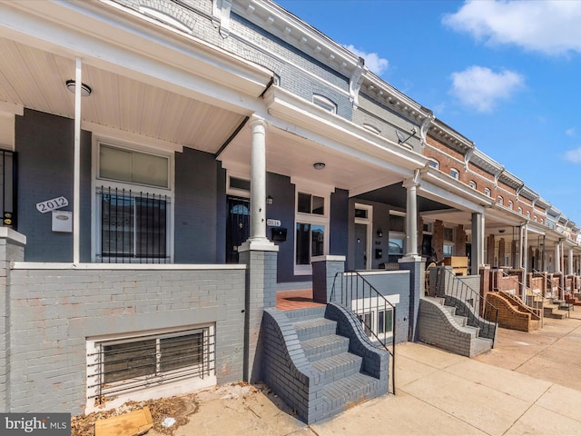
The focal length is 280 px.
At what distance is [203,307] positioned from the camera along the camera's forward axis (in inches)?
158

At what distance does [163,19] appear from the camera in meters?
5.94

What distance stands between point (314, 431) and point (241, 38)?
7745 mm

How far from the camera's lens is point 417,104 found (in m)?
10.6

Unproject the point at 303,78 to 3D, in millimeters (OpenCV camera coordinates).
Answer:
(373, -3946, 7816)

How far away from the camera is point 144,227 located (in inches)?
218

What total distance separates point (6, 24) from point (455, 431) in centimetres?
685

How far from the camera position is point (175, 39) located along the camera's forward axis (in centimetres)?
364

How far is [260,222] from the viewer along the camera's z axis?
4488 millimetres

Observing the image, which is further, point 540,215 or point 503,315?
point 540,215

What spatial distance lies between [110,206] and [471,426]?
258 inches

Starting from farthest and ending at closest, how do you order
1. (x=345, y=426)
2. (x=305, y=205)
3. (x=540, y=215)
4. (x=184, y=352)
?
(x=540, y=215), (x=305, y=205), (x=184, y=352), (x=345, y=426)

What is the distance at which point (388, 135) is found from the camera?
980 centimetres

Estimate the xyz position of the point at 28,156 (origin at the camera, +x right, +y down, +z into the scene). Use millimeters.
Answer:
(-4255, -996, 4484)

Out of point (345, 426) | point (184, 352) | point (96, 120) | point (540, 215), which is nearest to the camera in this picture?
point (345, 426)

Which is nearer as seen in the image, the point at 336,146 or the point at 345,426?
the point at 345,426

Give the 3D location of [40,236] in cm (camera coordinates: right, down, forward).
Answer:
(-405, 30, 447)

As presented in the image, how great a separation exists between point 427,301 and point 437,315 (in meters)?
0.40

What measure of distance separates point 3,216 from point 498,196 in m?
21.2

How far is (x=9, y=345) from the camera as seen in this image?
2855mm

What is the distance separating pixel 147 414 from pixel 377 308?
4.64 meters

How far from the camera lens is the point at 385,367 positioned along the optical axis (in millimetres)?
4125

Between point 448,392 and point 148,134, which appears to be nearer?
point 448,392
